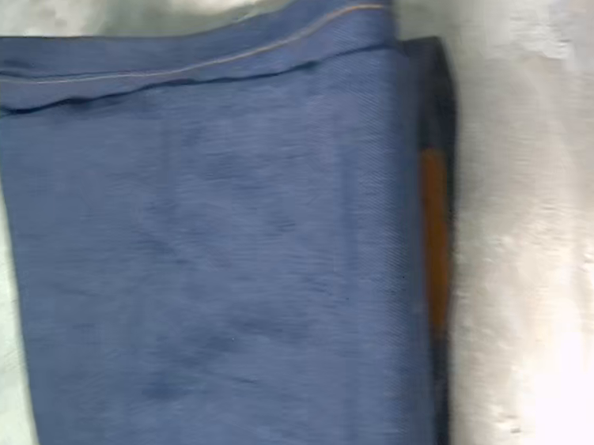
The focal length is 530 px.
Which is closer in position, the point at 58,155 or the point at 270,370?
the point at 270,370

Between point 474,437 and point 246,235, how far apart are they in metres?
0.124

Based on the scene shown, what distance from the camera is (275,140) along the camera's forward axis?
0.228 metres

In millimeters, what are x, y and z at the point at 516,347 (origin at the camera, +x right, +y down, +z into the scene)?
(86, 45, 198)

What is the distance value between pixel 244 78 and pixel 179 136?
48 millimetres

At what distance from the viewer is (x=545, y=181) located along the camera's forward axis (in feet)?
0.626

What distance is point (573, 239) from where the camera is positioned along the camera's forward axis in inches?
7.26

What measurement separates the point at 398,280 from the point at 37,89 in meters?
0.256

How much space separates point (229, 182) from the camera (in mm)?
247

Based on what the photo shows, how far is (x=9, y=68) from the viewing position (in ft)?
1.144

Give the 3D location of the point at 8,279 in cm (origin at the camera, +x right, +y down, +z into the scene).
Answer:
(-21.4, 3.8, 45.7)

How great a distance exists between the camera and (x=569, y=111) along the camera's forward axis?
18.6cm

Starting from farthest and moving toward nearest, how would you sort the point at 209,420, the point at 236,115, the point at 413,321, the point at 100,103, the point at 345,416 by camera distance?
the point at 100,103, the point at 209,420, the point at 236,115, the point at 345,416, the point at 413,321

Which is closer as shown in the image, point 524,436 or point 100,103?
point 524,436

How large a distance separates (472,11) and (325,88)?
2.78 inches

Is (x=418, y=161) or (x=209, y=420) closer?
(x=418, y=161)

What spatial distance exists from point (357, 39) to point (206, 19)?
149mm

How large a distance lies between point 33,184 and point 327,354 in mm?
230

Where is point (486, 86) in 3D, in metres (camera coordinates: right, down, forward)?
(0.079, -0.052, 0.206)

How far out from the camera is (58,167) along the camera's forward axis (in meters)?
0.339

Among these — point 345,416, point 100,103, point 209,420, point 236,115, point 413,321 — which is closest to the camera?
point 413,321

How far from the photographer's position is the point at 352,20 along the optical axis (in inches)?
7.69

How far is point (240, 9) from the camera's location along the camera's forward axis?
299 millimetres
